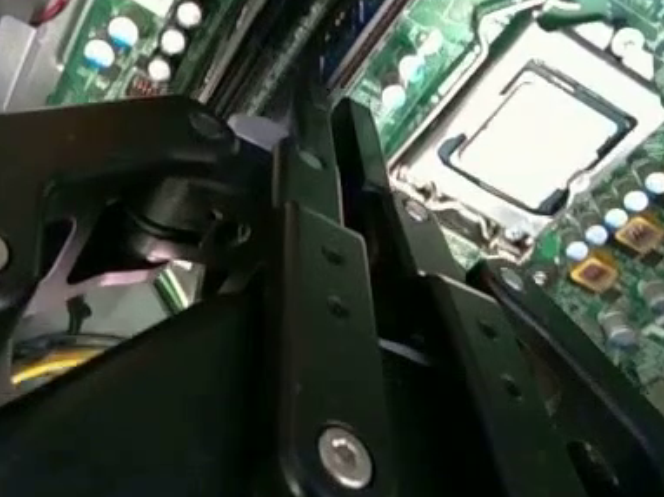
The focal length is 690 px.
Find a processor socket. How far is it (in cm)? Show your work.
Location: (551, 112)
Endpoints: (468, 211), (604, 53)
Span in pixels = sqrt((604 - 468)^2 + (211 - 53)^2) = 208 px
Real span: about 5.6 cm
Depth = focal length * real span / span in pixels = 690 * 5.6 / 208 = 18.6 cm
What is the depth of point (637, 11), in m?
0.165
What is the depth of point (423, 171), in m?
0.192
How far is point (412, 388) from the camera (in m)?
0.089
